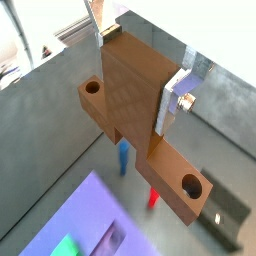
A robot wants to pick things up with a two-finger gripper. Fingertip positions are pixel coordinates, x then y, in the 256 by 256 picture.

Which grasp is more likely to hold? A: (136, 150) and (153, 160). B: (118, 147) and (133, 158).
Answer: B

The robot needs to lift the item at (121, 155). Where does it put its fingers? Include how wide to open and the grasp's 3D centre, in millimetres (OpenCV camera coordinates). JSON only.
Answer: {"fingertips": [[116, 150], [130, 162]], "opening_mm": 40, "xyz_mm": [-4, 49, 376]}

